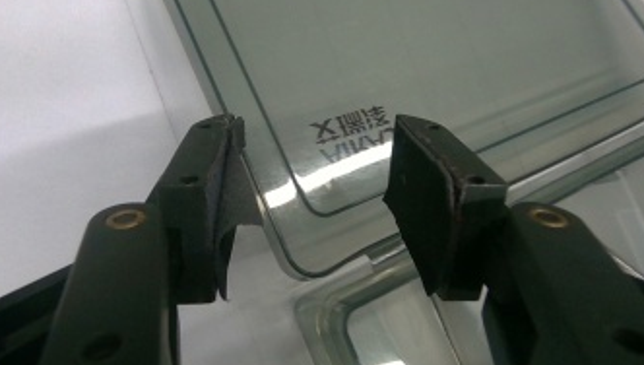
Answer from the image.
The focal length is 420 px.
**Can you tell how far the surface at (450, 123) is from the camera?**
161 mm

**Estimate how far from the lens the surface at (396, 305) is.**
140 mm

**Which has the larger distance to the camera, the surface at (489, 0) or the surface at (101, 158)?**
the surface at (489, 0)

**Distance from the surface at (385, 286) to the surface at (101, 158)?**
95 mm

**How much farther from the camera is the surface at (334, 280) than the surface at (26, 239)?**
29 mm

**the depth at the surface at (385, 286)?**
139 mm

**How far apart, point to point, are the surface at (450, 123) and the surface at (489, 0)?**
62 mm

